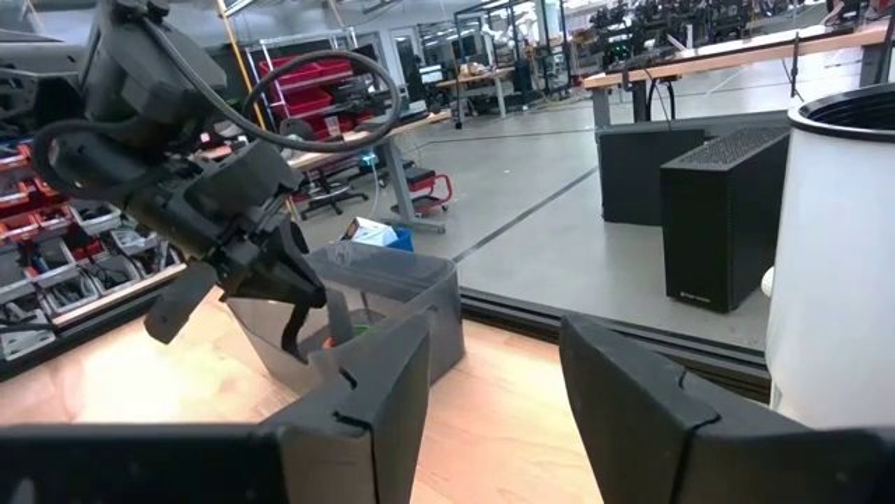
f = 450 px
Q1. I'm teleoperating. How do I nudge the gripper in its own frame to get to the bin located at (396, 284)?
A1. 65 mm left, 128 mm down, 313 mm forward

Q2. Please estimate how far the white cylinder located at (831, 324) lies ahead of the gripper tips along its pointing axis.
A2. 18 mm

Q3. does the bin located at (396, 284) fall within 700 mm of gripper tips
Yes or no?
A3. Yes

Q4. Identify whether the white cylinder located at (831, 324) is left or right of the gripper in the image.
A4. Right

